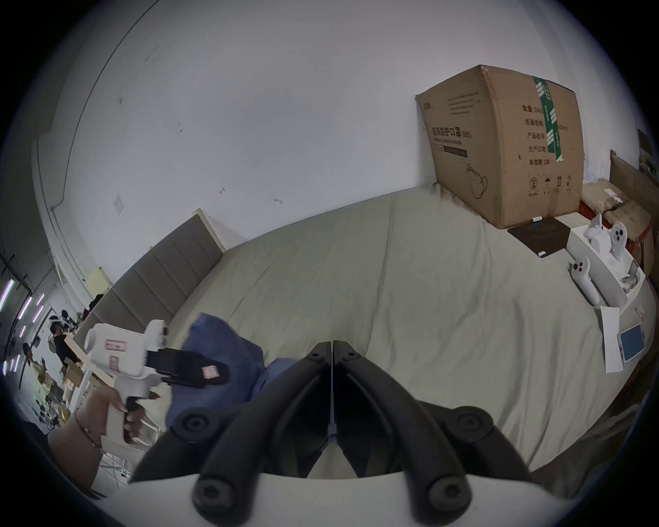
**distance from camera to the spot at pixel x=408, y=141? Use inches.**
Roughly 33.3 inches from the viewpoint.

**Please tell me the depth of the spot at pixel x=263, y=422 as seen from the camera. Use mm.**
Depth: 45 millimetres.

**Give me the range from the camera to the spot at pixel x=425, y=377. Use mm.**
I'd say 263 millimetres.

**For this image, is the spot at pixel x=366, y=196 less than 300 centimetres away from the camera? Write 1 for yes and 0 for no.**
1

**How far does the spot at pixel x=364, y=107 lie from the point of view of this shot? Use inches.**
Approximately 30.4 inches.

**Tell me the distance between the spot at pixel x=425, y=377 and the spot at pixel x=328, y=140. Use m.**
Looks like 1.063 metres.

